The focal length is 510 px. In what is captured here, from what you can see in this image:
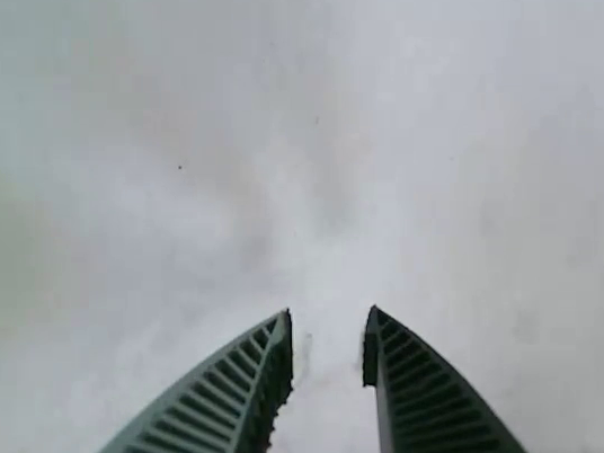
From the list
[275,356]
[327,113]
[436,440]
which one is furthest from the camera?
[327,113]

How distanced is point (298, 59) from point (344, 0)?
0.020 meters

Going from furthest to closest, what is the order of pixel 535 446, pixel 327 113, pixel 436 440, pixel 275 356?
pixel 535 446 → pixel 327 113 → pixel 275 356 → pixel 436 440

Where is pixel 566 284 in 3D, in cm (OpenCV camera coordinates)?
(9.0, 2.0, 17.3)

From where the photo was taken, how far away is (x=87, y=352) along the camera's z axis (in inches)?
7.08

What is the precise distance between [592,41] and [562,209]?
51 millimetres

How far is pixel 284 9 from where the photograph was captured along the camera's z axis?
0.463 feet

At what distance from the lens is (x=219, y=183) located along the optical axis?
0.520 feet

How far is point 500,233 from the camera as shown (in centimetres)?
16.6

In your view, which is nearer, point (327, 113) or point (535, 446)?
point (327, 113)

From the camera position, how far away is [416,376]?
10.1 cm

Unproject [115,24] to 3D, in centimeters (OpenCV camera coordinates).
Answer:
(-5.1, -5.5, 14.2)

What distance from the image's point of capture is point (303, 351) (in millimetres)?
181

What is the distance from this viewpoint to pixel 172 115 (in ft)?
0.495

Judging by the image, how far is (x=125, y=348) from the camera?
18.0 cm

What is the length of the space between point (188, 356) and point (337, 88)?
0.343ft

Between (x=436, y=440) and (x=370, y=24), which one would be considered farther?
(x=370, y=24)

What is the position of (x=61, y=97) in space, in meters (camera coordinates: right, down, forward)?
(-0.069, -0.037, 0.149)

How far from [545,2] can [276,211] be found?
3.81 inches

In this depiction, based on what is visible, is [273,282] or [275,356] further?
[273,282]

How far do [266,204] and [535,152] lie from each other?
8.5 cm

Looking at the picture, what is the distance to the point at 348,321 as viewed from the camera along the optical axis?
6.96 inches

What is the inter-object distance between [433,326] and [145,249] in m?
0.101
